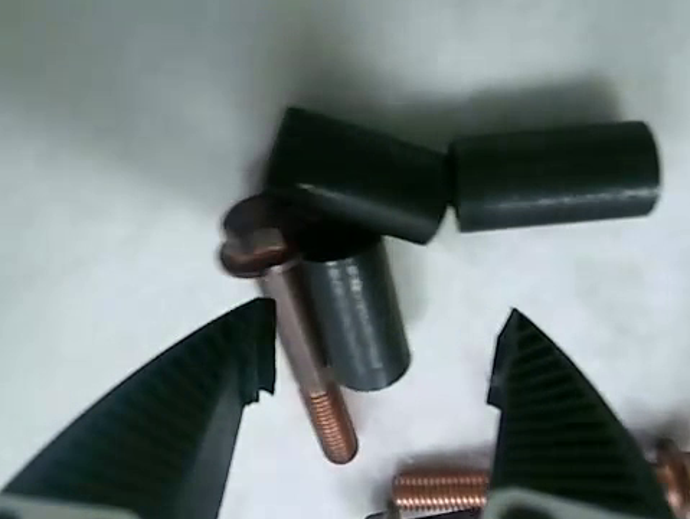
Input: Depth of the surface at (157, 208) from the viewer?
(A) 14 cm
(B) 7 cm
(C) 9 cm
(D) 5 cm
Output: A
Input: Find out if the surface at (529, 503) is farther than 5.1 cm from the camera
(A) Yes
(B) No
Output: A
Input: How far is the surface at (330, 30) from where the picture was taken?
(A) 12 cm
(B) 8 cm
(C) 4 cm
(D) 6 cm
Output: A
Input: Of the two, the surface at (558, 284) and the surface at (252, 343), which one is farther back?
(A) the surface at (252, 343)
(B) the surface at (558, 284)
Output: B
